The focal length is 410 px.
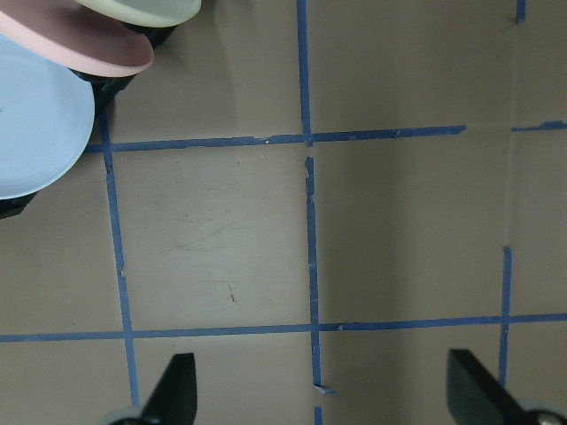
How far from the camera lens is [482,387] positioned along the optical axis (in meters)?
0.119

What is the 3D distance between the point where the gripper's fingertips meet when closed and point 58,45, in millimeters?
312

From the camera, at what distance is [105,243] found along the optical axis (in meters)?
0.512

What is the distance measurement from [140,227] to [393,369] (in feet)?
1.218

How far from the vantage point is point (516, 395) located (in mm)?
538

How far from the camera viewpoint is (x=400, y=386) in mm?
538

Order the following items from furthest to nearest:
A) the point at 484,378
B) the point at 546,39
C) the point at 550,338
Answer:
the point at 550,338 → the point at 546,39 → the point at 484,378

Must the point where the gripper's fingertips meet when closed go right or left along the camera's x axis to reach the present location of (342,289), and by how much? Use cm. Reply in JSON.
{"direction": "right", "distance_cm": 5.9}

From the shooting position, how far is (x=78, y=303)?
20.71 inches

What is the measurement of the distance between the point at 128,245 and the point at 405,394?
406 mm

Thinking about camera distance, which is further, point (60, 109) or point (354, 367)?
point (354, 367)

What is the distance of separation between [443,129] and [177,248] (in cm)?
35.0

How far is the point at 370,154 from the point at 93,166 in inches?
13.12

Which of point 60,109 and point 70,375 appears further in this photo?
point 70,375

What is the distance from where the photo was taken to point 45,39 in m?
0.315

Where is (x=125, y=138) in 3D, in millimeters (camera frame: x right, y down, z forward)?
(-191, -90, 490)

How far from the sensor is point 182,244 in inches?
20.10

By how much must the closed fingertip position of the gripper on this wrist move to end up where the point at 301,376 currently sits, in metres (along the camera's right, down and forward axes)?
(0.008, 0.156, 0.378)

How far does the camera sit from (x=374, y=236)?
0.505 m

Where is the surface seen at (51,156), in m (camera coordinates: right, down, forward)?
(-0.261, -0.065, 0.458)

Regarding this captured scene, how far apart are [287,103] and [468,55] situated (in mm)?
212

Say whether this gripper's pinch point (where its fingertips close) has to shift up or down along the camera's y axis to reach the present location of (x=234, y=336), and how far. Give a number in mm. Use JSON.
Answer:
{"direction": "down", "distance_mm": 101}

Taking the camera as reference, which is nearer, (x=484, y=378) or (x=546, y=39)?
(x=484, y=378)

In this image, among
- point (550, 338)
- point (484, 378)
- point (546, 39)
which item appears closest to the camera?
point (484, 378)

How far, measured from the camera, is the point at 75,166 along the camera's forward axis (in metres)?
0.497

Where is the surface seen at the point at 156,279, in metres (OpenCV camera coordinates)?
(-0.163, 0.082, 0.519)

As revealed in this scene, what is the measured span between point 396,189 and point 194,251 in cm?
25.9
